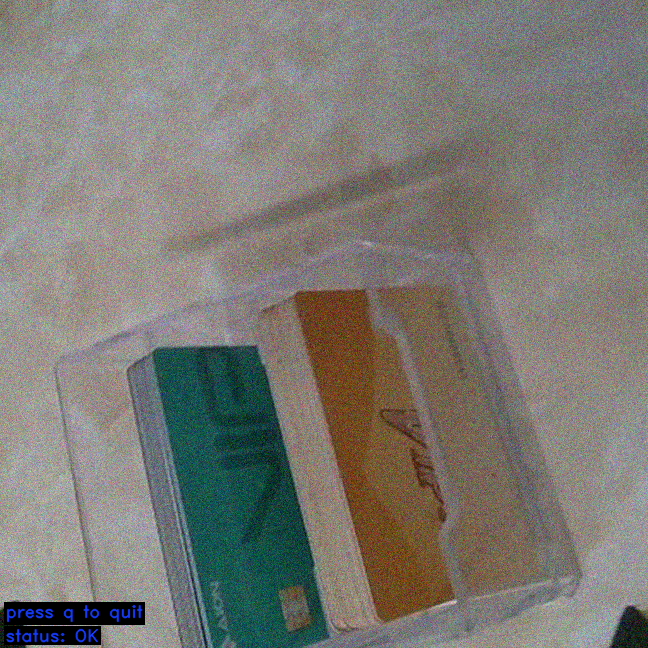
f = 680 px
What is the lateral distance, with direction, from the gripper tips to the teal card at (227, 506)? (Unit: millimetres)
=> left by 22
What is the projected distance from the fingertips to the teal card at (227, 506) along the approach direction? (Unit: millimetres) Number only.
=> 79
